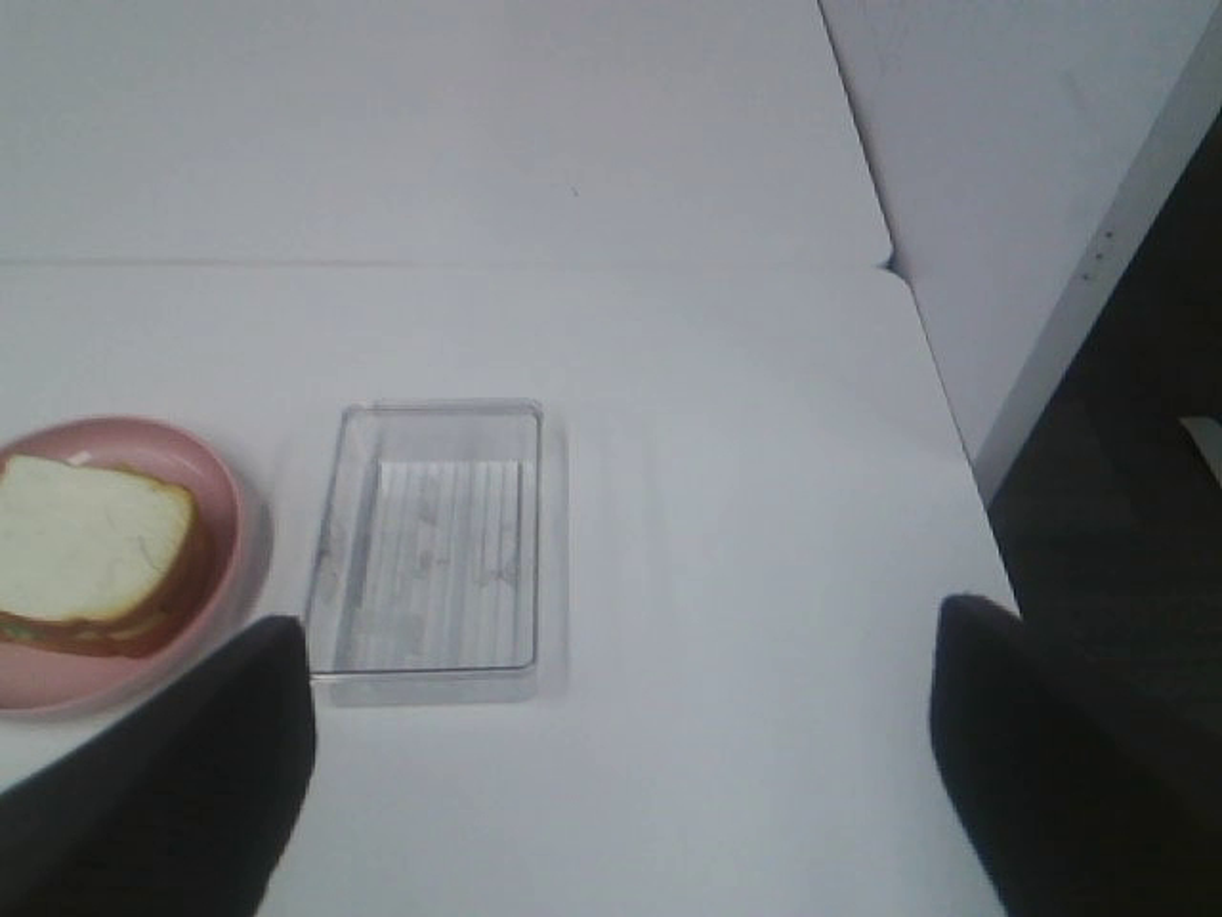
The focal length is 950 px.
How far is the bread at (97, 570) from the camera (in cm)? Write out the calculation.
Physical size: about 10.6 cm
Opposite edges: (86, 652), (112, 470)
Apparent size = sqrt((112 - 86)^2 + (652 - 470)^2) = 184 px
Distance = focal length * physical size / apparent size = 950 * 10.6 / 184 = 54.7 cm
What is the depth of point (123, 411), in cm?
68.4
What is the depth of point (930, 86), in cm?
72.5
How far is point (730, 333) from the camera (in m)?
0.744
